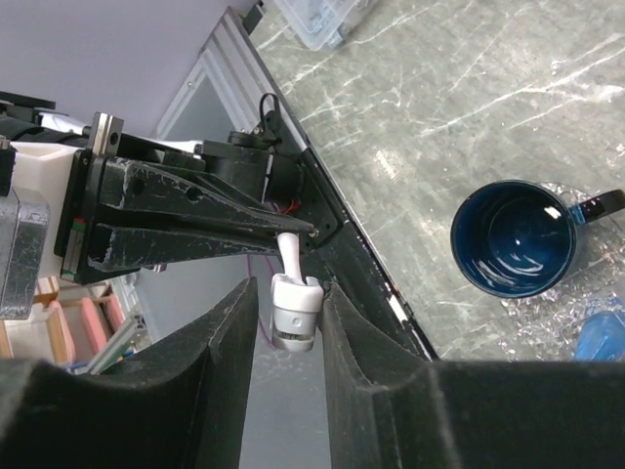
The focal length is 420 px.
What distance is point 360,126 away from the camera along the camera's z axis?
506mm

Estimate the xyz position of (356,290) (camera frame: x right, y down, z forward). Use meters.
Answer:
(0.053, 0.067, 0.513)

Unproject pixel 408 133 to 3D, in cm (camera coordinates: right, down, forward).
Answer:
(10.6, -11.1, 46.8)

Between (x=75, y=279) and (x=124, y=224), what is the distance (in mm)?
33

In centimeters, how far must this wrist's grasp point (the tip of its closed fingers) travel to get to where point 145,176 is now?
9.1

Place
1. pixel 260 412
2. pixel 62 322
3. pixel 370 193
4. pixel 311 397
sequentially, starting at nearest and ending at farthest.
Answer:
pixel 370 193, pixel 311 397, pixel 260 412, pixel 62 322

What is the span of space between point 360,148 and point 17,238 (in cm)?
41.5

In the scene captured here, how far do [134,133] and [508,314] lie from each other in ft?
2.251

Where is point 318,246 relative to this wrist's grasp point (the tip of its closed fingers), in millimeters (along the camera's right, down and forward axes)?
(16, -2, 397)

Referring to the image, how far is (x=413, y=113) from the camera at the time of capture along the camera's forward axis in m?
0.464

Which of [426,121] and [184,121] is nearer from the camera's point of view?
[426,121]

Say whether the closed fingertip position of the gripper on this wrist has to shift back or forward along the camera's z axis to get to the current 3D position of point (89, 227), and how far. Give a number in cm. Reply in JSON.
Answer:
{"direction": "forward", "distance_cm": 3.7}

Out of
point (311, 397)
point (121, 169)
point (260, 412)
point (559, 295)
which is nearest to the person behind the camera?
point (121, 169)

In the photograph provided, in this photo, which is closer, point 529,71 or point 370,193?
point 529,71

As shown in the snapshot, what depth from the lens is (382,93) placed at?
487 millimetres

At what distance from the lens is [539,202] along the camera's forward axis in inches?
14.71

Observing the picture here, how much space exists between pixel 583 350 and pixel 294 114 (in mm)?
433

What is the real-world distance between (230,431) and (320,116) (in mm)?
491

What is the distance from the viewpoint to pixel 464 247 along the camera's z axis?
0.357 metres

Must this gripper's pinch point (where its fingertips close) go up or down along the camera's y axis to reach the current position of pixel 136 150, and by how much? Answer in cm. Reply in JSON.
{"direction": "up", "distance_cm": 6.4}

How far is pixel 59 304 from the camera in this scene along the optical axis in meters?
2.304

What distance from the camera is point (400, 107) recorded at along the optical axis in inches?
18.63

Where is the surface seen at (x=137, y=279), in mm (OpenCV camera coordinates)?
(-352, 91, 841)

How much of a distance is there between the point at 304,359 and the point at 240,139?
297 millimetres

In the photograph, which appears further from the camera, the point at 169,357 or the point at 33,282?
the point at 33,282

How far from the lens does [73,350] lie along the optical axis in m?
2.208

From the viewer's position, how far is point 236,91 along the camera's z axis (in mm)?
644
